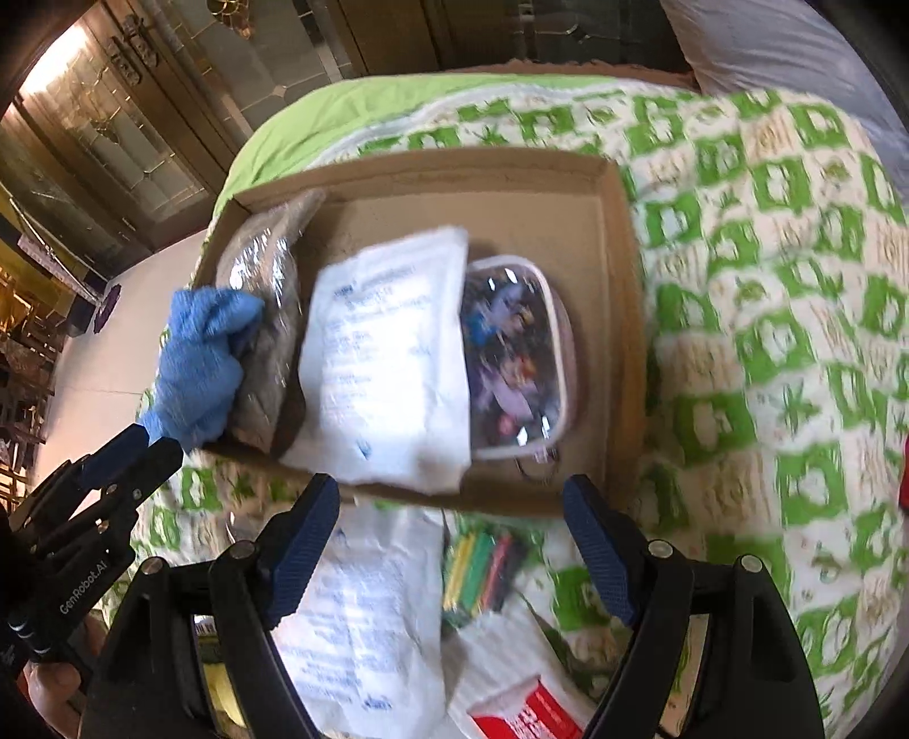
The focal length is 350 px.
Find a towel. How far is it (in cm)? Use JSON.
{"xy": [213, 324], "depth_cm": 17.0}
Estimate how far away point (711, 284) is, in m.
0.165
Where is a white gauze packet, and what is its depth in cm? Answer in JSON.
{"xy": [383, 376], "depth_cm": 17.6}
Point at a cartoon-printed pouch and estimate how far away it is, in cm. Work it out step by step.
Position in the image: (518, 345)
Endpoints: (511, 256), (527, 456)
Apparent size = √((527 − 511)² + (456 − 256)²) = 201 px
True size ≈ 9.6 cm
Distance from the camera = focal length × true size / apparent size = 350 × 9.6 / 201 = 16.7 cm
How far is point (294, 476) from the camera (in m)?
0.178
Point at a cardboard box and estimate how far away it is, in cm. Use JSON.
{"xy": [557, 208], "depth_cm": 19.2}
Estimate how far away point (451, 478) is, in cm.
16.7
